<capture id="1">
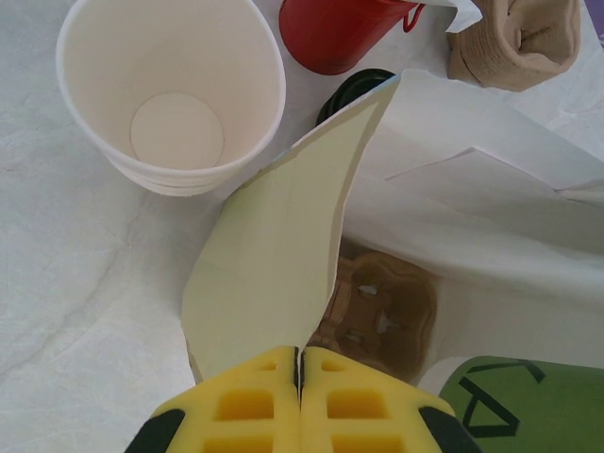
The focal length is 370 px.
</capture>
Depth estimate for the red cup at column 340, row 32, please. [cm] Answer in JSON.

{"answer_cm": 29.3}

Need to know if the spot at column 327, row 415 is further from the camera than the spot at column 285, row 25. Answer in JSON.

{"answer": false}

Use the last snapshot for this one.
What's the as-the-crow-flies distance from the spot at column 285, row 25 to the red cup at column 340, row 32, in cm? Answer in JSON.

{"answer_cm": 6.6}

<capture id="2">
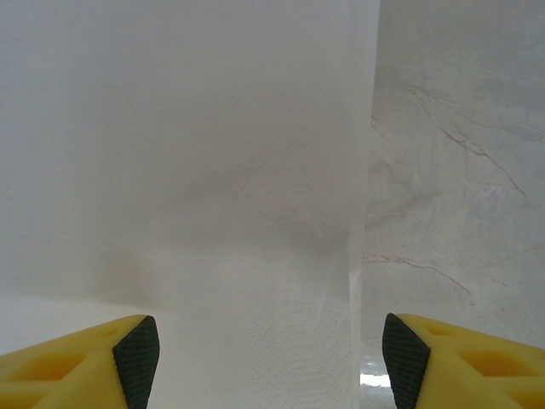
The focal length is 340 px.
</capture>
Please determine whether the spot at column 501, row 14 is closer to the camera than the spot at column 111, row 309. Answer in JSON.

{"answer": true}

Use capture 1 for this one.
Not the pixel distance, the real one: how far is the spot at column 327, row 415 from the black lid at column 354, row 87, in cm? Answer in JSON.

{"answer_cm": 28.2}

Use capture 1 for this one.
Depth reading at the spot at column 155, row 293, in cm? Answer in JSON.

{"answer_cm": 30.2}

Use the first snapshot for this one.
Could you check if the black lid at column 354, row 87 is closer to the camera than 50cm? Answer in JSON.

{"answer": true}

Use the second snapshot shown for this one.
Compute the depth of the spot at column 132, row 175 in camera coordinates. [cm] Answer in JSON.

{"answer_cm": 15.6}

